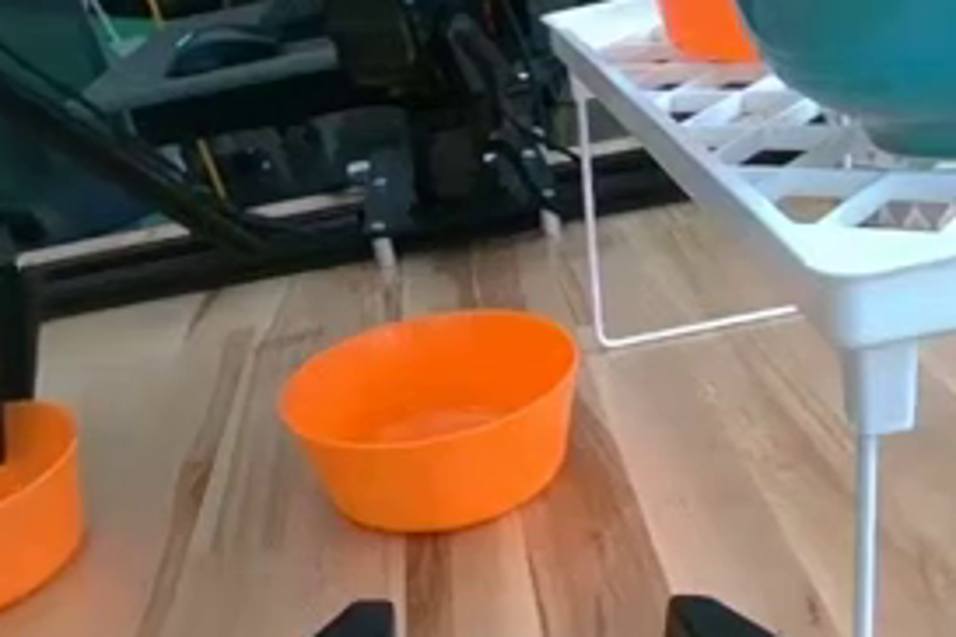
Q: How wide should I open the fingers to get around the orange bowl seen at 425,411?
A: Close to 11.3 cm.
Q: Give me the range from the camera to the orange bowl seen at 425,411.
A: Estimated at 50.6 cm.
